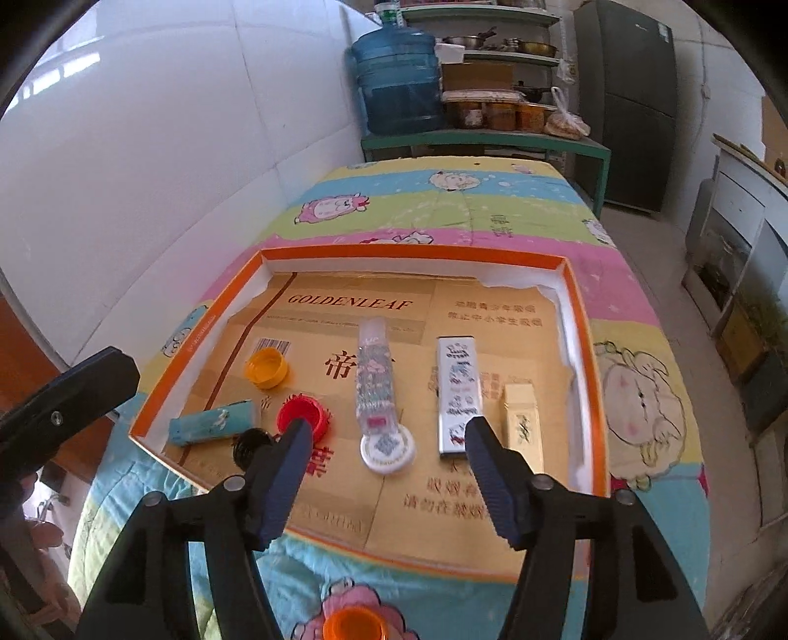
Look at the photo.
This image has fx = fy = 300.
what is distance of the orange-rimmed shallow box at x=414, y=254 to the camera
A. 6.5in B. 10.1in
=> B
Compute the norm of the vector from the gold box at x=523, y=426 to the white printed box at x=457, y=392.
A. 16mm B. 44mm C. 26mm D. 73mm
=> B
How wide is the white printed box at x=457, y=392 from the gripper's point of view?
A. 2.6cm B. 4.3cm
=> A
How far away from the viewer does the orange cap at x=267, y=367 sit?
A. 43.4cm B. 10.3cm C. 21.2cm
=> C
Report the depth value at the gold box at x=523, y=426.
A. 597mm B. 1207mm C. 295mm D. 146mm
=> D
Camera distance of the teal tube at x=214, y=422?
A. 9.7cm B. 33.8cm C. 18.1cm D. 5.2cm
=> C
